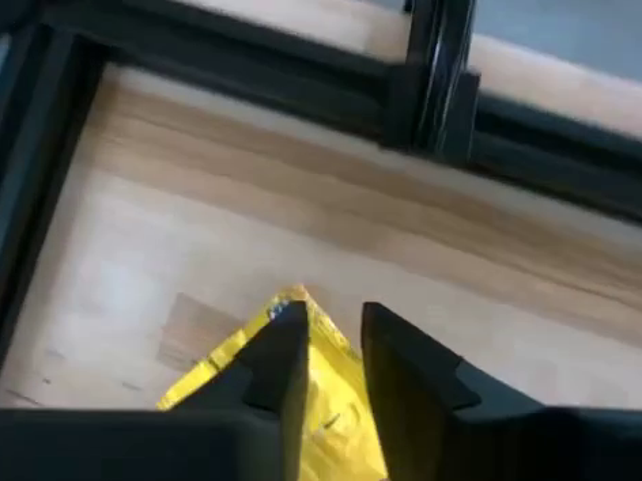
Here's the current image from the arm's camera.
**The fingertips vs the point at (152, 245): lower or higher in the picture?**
In the picture, the fingertips appear lower than the point at (152, 245).

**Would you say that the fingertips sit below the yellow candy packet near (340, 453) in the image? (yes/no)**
No.

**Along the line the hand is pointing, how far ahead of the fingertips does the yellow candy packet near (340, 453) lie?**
0.9cm in the pointing direction.

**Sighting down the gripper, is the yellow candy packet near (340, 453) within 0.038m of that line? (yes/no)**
No.

